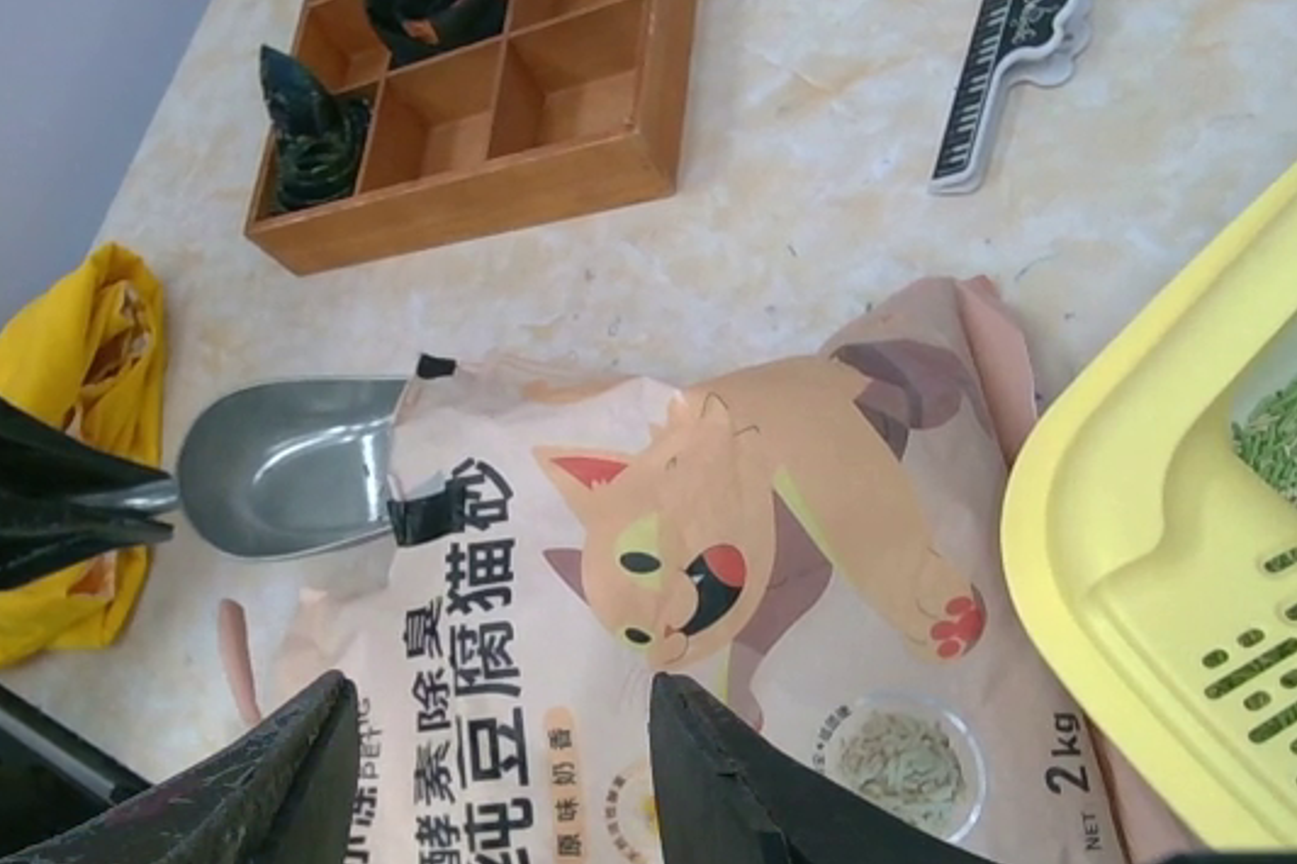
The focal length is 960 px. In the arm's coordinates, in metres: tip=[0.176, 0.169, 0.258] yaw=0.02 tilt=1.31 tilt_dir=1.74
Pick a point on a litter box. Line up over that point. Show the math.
Litter box: pixel (1157, 563)
Going straight down, the gripper lands at: (844, 845)
Offset right in the picture ~ 0.107 m
Offset up in the picture ~ 0.055 m
Picture right, in the arm's axes = (cos(yaw), sin(yaw)) = (cos(0.02), sin(0.02)) = (1.000, 0.020)
Picture up, in the arm's axes = (-sin(yaw), cos(yaw)) = (-0.020, 1.000)
Move = offset right * picture right + offset up * picture up = 0.107 * (1.000, 0.020) + 0.055 * (-0.020, 1.000) = (0.106, 0.057) m
Goal = tip + move = (0.176, 0.169) + (0.106, 0.057) = (0.282, 0.226) m
Distance to move = sqrt(0.106**2 + 0.057**2) = 0.120 m
Already lined up (within 0.02 m)? 0.120 >= 0.02, so no
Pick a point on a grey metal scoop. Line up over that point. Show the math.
Grey metal scoop: pixel (281, 468)
Going straight down, the gripper lands at: (844, 845)
Offset right in the picture ~ -0.214 m
Offset up in the picture ~ 0.169 m
Picture right, in the arm's axes = (cos(yaw), sin(yaw)) = (cos(0.02), sin(0.02)) = (1.000, 0.020)
Picture up, in the arm's axes = (-sin(yaw), cos(yaw)) = (-0.020, 1.000)
Move = offset right * picture right + offset up * picture up = -0.214 * (1.000, 0.020) + 0.169 * (-0.020, 1.000) = (-0.217, 0.165) m
Goal = tip + move = (0.176, 0.169) + (-0.217, 0.165) = (-0.041, 0.334) m
Distance to move = sqrt((-0.217)**2 + 0.165**2) = 0.273 m
Already lined up (within 0.02 m)? 0.273 >= 0.02, so no
